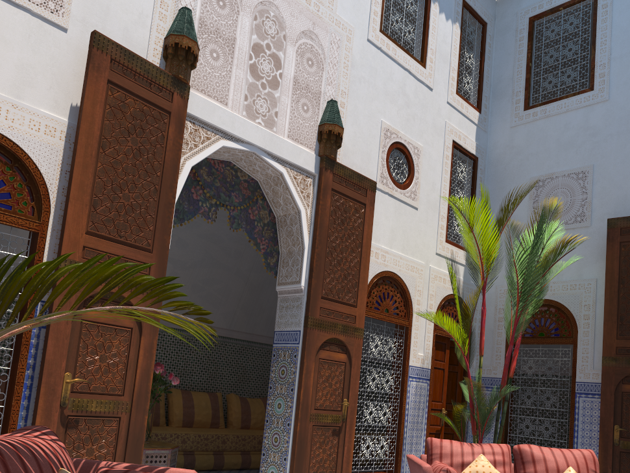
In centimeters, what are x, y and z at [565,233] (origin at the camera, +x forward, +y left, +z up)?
(506, -220, 2)

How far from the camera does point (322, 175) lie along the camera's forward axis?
4.04 m

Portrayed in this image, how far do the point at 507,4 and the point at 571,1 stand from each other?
694 millimetres

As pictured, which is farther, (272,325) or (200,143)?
(272,325)

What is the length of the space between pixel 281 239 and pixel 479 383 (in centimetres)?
182

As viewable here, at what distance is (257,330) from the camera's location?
6.44 m

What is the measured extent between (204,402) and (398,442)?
2123 millimetres

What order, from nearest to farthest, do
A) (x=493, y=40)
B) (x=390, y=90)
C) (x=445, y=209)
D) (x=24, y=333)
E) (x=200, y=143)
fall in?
1. (x=24, y=333)
2. (x=200, y=143)
3. (x=390, y=90)
4. (x=445, y=209)
5. (x=493, y=40)

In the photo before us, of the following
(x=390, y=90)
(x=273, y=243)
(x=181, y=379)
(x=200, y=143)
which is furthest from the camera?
(x=181, y=379)

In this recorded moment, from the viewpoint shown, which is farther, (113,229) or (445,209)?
(445,209)

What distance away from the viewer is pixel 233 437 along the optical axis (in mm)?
5190

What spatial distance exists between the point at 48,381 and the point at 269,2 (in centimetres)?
276

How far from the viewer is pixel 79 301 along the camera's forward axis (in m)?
1.94

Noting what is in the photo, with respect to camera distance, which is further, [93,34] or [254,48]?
[254,48]

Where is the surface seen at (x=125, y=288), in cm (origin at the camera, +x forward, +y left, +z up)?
(211, 70, -19)

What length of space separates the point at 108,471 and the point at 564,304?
13.6 feet

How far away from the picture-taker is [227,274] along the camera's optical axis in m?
6.26

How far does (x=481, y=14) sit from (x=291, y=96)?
298 cm

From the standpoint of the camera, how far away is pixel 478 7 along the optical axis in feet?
19.8

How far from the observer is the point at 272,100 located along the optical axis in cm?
389

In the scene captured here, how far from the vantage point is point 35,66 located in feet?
9.33

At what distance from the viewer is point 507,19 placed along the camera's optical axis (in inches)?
243

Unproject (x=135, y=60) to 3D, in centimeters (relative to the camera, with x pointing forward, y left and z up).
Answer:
(312, 92, 89)
